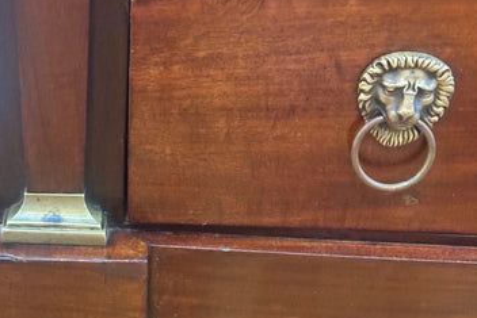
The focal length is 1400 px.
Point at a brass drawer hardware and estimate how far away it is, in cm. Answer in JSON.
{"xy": [401, 107], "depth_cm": 91.5}
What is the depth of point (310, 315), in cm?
102.1
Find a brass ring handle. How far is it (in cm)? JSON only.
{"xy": [393, 184], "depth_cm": 95.7}
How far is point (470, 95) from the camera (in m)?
0.928
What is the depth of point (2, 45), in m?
0.916
